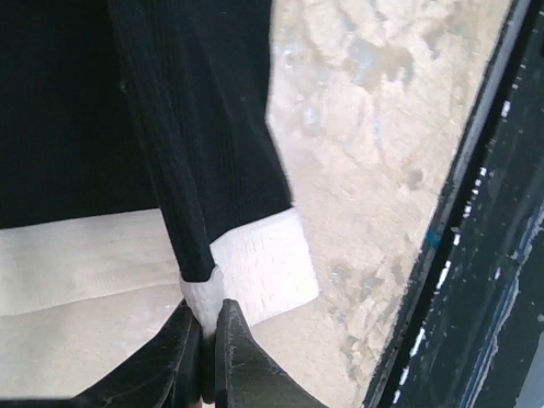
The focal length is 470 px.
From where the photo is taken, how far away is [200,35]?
0.683 feet

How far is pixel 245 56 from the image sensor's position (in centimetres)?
22.8

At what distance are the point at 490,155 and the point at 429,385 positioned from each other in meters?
0.154

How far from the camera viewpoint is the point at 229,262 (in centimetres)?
22.8

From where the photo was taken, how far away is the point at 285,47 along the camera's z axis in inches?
9.51

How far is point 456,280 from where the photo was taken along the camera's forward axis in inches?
12.27

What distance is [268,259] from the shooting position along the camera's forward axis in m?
0.242

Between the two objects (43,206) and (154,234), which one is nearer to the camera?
(43,206)

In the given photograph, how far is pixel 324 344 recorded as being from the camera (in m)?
0.271

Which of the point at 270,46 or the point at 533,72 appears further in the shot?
the point at 533,72

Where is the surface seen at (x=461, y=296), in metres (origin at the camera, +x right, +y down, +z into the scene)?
(0.123, 0.061, 0.315)

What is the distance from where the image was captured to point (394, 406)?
29.7 centimetres

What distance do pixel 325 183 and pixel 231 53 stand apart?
0.085m

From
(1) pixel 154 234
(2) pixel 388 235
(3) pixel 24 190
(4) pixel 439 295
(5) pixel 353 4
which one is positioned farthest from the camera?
(4) pixel 439 295

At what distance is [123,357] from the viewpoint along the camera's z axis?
21.6cm

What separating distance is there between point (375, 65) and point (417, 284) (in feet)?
0.443

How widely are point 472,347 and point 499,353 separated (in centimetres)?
2.7

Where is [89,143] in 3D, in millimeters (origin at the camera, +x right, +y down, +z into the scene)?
(-77, -26, 196)

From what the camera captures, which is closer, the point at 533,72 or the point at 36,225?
the point at 36,225

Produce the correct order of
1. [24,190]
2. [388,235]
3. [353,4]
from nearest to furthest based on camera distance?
[24,190]
[353,4]
[388,235]

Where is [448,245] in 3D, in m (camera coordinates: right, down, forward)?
(0.111, 0.026, 0.308)

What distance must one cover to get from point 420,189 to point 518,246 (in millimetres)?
94

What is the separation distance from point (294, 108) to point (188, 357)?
0.176 m
